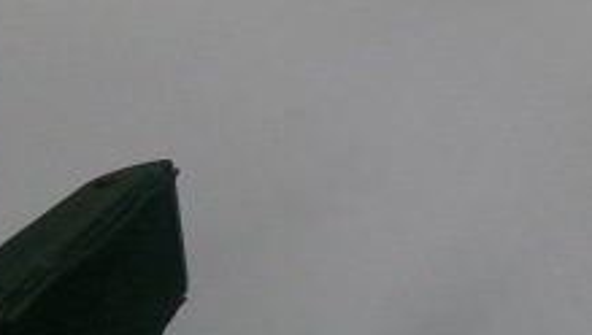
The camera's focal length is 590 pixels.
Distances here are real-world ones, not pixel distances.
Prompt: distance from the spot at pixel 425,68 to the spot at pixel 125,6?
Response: about 155 millimeters

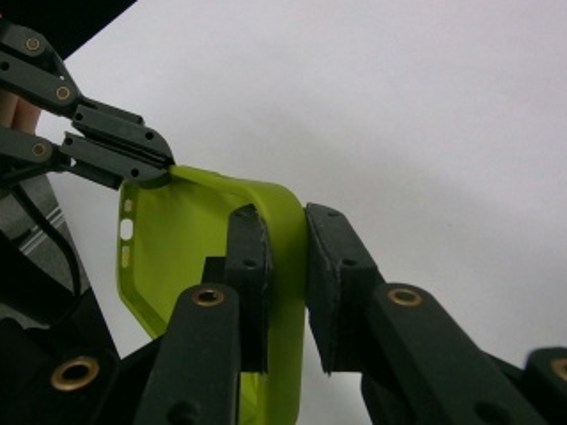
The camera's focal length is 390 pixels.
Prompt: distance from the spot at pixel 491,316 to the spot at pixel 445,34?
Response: about 195 millimeters

